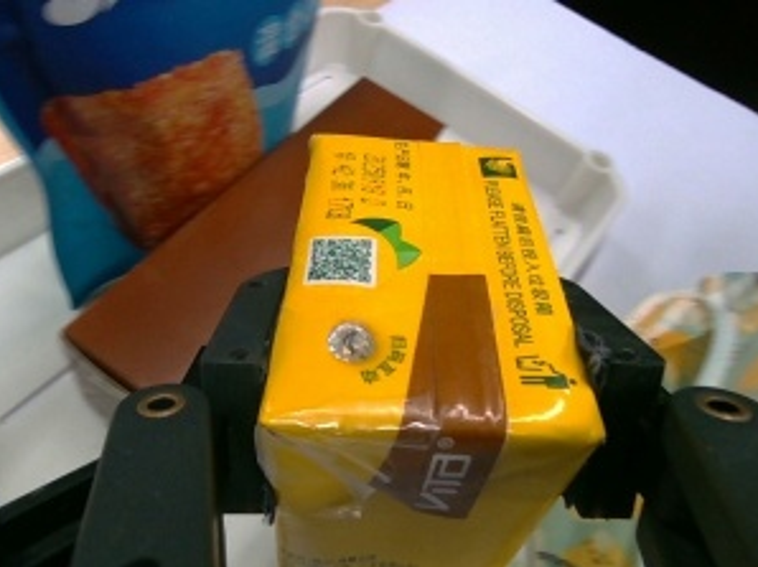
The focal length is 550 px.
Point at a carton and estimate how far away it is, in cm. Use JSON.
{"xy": [420, 369], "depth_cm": 7.0}
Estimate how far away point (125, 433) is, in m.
0.066
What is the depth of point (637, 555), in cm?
17.7
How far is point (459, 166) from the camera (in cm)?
9.8
